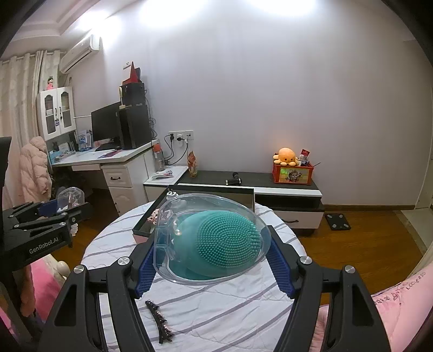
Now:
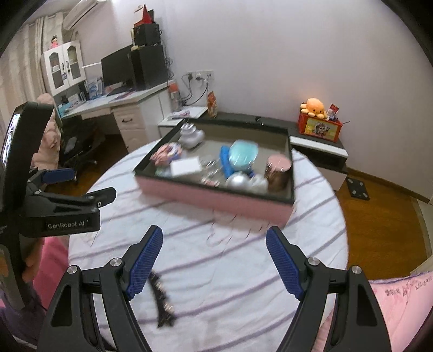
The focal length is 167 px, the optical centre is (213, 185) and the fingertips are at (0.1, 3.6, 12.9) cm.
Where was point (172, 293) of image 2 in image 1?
[169, 318]
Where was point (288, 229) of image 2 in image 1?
[254, 268]
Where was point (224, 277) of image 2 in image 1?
[207, 304]
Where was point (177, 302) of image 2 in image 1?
[173, 324]
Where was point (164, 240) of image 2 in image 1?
[160, 282]
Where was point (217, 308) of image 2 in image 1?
[204, 326]
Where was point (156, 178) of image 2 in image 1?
[151, 236]
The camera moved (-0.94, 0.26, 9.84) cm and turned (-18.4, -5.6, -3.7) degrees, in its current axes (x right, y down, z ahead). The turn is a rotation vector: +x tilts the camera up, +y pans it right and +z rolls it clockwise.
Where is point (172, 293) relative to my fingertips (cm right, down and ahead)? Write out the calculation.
Match in image 1: (169, 318)
Lens distortion: too large to triangulate
Depth ≈ 18.2 cm
Right of the camera ≈ -5.4 cm
Down from the camera ≈ 14.1 cm
From the fingertips = (right, down, depth) - fingertips = (-5.4, 14.1, 18.2) - (0.1, 3.6, 12.9) = (-5.5, 10.5, 5.3) cm
If I closed now, would that point be between the fingertips? no
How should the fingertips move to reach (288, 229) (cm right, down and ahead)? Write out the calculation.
Match in image 1: (254, 268)
Lens distortion: too large to triangulate
Depth ≈ 23.8 cm
Right of the camera ≈ 11.9 cm
Down from the camera ≈ 7.0 cm
From the fingertips = (right, down, depth) - fingertips = (11.9, 7.0, 23.8) - (0.1, 3.6, 12.9) = (11.8, 3.4, 10.9) cm
If I closed now, would that point be between the fingertips? no
